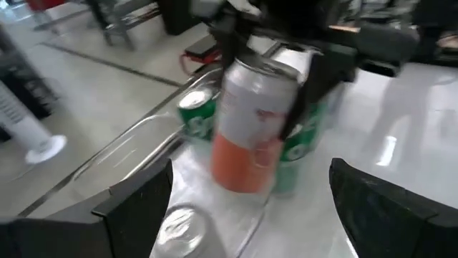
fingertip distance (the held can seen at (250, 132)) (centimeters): 8
